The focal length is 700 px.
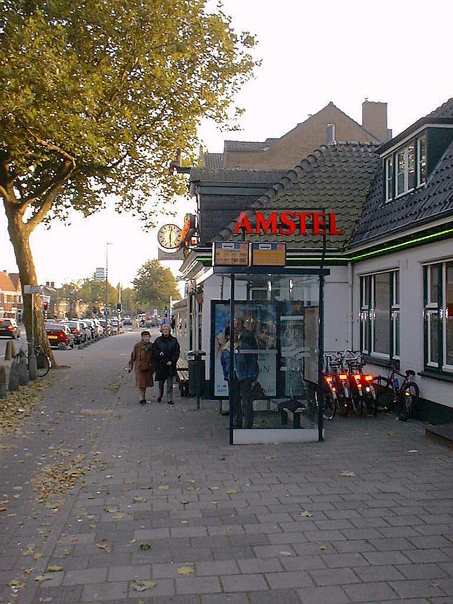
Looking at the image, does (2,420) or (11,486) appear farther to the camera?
(2,420)

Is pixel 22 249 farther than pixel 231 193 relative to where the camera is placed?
Yes

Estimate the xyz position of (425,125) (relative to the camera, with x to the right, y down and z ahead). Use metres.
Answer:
(3.72, -3.29, 13.13)

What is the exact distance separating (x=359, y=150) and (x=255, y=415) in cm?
1071

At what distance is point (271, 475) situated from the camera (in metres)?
8.16

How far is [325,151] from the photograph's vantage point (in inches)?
733

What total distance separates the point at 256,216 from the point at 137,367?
14.1ft

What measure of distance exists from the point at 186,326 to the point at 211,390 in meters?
11.8

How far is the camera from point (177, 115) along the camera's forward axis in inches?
837

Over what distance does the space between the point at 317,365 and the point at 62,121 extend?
431 inches

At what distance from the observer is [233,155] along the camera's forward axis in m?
40.6

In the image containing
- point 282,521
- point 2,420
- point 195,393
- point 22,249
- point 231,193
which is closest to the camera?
point 282,521

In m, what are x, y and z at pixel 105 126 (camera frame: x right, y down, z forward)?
(-3.30, -4.80, 19.19)

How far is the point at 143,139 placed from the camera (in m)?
21.8

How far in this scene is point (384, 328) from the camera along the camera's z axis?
570 inches

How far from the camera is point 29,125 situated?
1841 cm

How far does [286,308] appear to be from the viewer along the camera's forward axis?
35.6ft

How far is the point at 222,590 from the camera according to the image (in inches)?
189

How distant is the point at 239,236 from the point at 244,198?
250 centimetres

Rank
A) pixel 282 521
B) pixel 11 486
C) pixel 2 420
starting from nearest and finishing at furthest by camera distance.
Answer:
pixel 282 521
pixel 11 486
pixel 2 420

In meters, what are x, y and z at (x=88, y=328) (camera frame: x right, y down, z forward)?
(-10.71, 2.08, 54.38)

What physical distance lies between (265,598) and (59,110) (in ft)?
50.8

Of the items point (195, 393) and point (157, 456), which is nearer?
point (157, 456)
